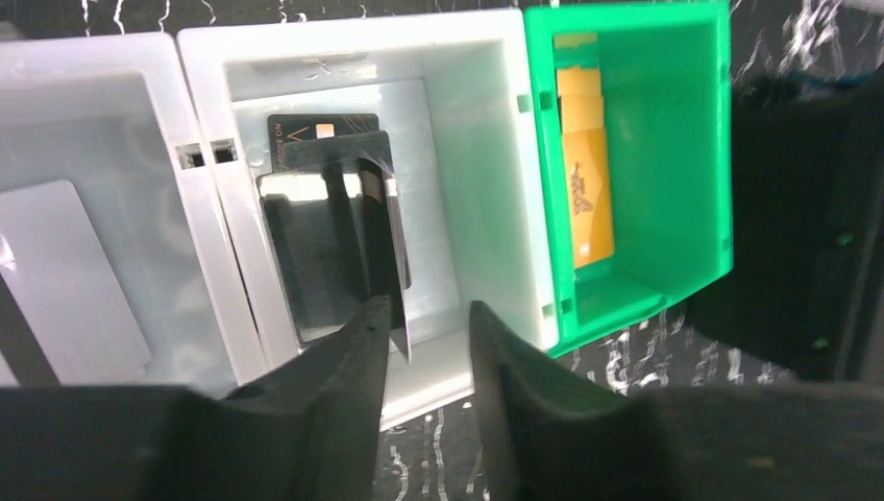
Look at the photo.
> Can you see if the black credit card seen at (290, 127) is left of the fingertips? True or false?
true
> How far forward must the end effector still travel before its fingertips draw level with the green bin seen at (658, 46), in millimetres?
156 mm
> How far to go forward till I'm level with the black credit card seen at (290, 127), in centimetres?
9.8 cm
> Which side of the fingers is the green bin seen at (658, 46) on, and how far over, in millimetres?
right: 122 mm
